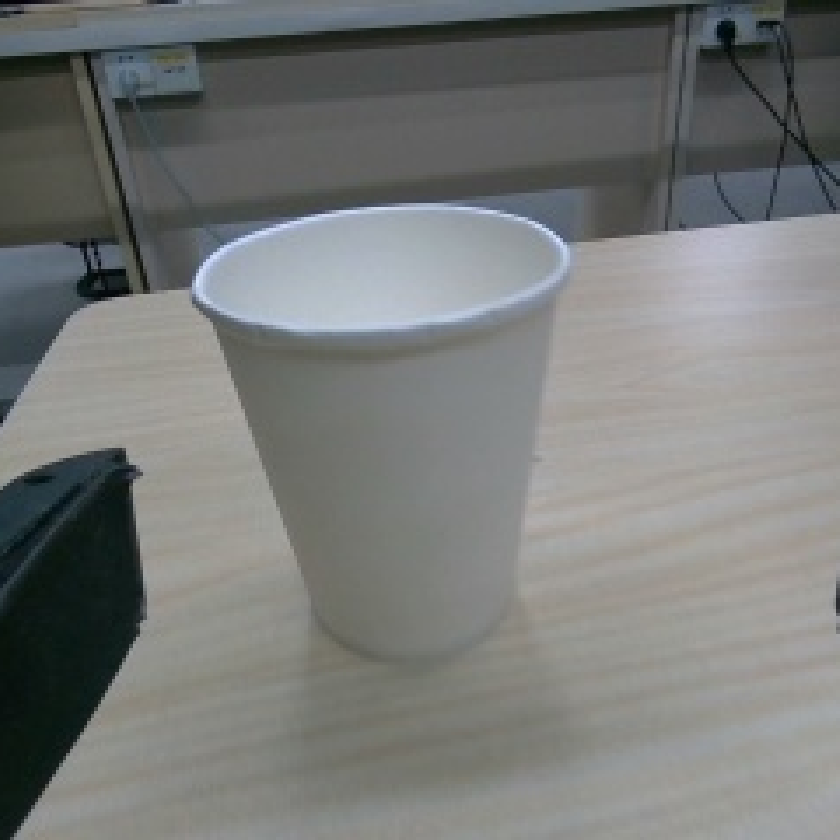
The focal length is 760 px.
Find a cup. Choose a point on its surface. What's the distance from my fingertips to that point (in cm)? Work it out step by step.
Where the fingertips would meet: at (495, 470), depth ≈ 11.4 cm
Cup: at (397, 421), depth ≈ 13.7 cm
Ahead = object depth - fingertip depth = 13.7 - 11.4 = 2.3 cm
Right of the fingertips ≈ -1.6 cm
Down from the fingertips ≈ -0.7 cm
Distance = sqrt(ahead^2 + right^2 + down^2) = sqrt(2.3^2 + (-1.6)^2 + (-0.7)^2) = 2.9 cm
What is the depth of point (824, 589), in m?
0.189
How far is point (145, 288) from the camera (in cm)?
167.7
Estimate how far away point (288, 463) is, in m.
0.153
